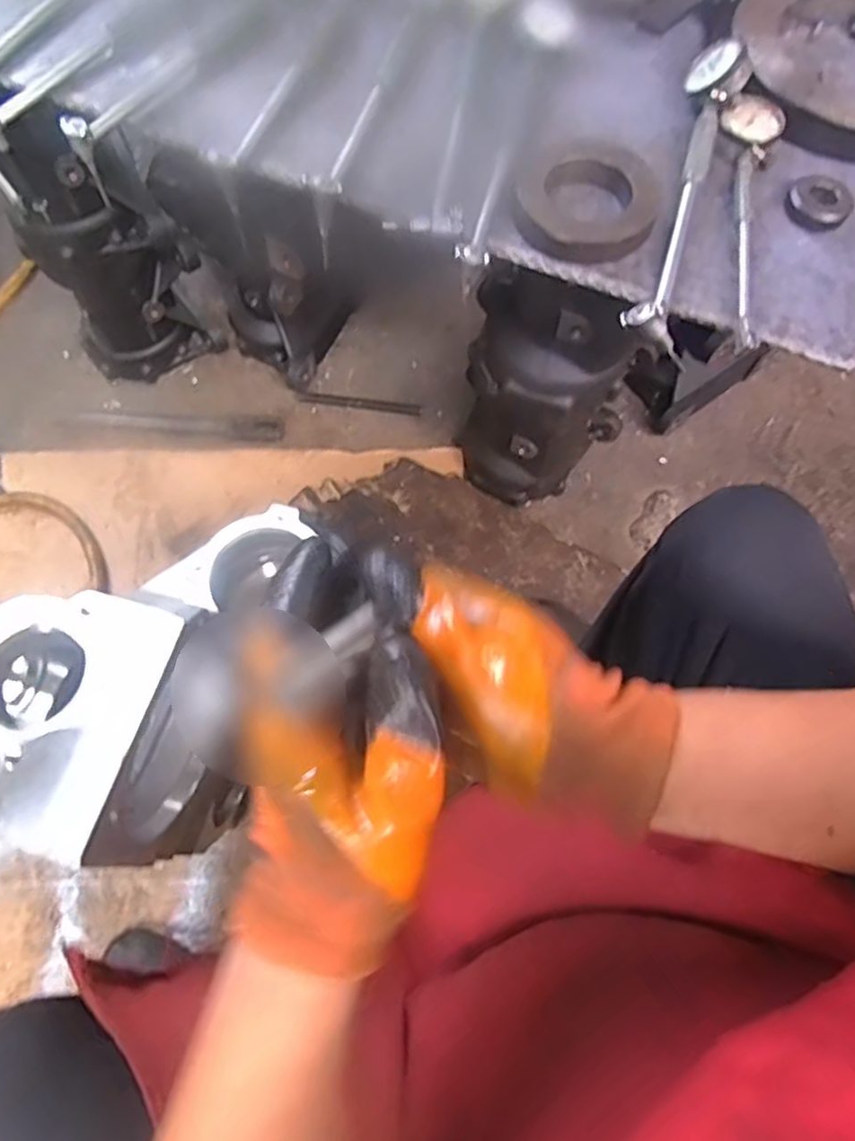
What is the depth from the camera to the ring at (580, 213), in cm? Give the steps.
Edge pixels: (511, 202), (660, 202)
True span across the line of sight ≈ 12.2 cm
Span in pixels = 660 - 511 = 149 px
Focal length ≈ 700 px
Depth = focal length · true span / span in pixels = 700 · 12.2 / 149 = 57.3 cm
